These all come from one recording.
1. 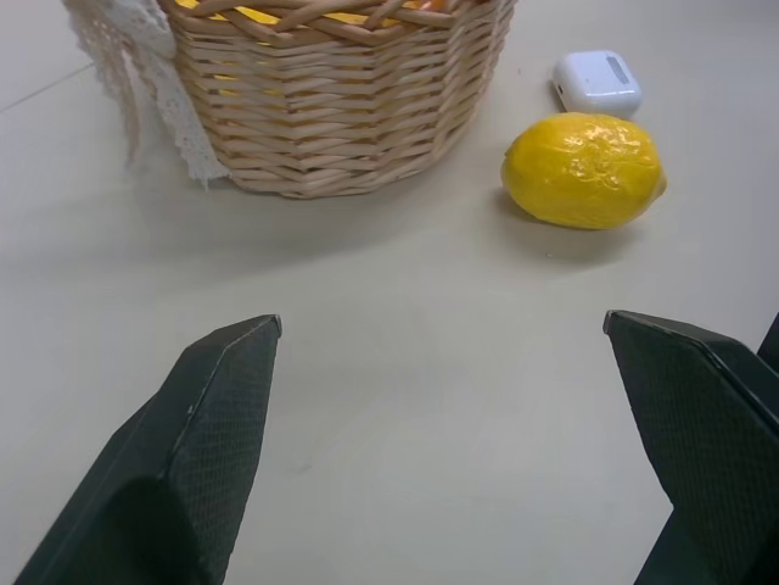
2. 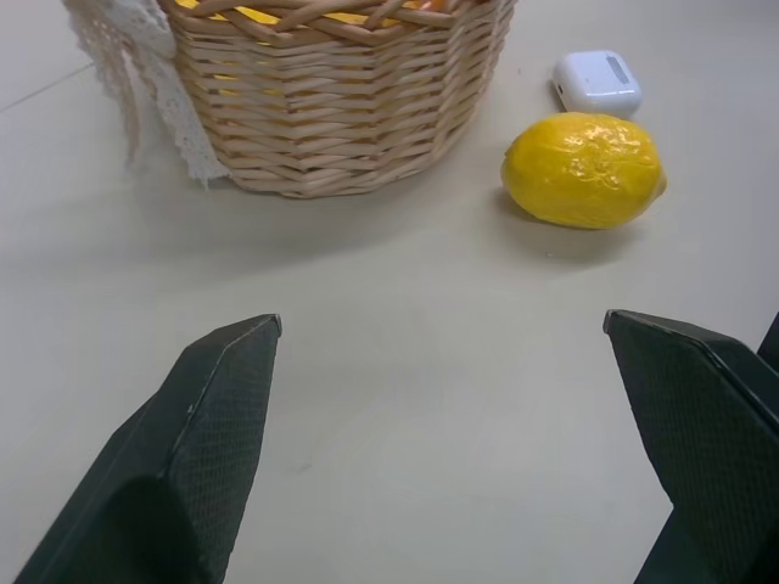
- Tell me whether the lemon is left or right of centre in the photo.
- right
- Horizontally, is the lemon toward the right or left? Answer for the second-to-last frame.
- right
